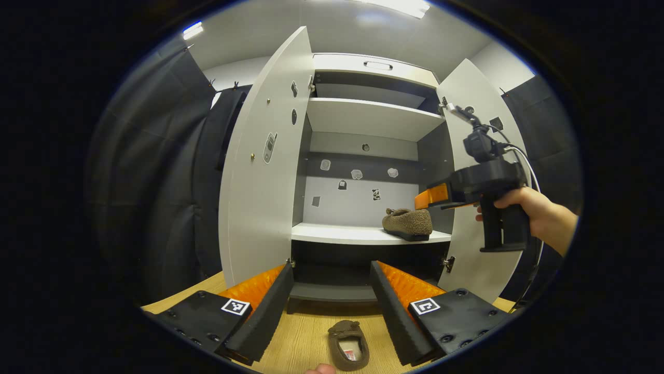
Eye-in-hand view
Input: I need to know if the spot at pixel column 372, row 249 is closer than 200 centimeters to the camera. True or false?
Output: true
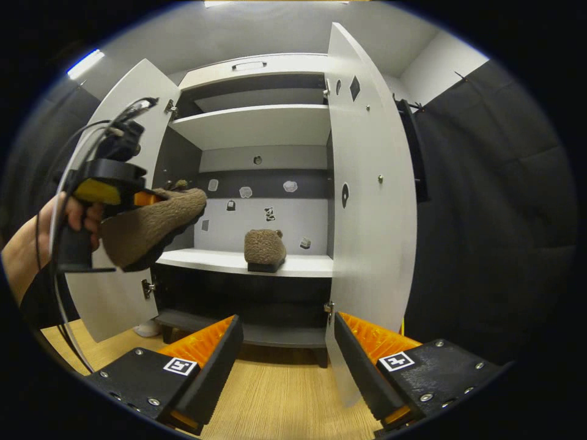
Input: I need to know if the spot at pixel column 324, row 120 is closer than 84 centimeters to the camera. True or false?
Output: true
